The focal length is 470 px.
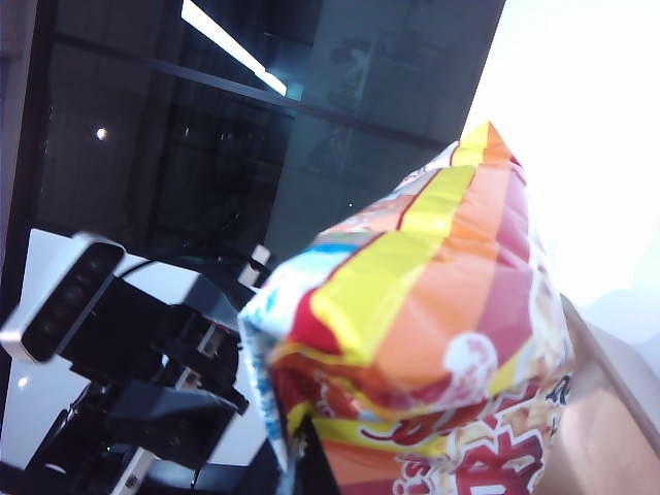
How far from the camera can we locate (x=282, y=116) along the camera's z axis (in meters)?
2.924

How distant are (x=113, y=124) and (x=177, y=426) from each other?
10.248ft

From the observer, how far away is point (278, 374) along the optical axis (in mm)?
81

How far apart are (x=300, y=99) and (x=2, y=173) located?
68.48 inches

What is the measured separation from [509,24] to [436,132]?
2308 mm

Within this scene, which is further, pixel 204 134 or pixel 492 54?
pixel 204 134

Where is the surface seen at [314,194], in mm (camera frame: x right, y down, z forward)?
(-141, -330, 2991)

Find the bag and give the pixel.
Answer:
(433,352)

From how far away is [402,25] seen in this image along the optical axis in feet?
8.804

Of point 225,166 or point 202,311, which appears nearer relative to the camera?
point 202,311

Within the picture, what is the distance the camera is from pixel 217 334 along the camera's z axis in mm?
299

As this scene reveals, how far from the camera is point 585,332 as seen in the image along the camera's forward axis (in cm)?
22.4

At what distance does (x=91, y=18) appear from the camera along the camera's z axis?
8.990 feet

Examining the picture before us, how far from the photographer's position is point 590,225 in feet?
1.059

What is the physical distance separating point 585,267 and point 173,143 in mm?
3056

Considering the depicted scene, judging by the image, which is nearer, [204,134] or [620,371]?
[620,371]

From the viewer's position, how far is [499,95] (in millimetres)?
574

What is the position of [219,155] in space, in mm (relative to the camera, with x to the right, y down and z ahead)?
(-761, -591, 3056)
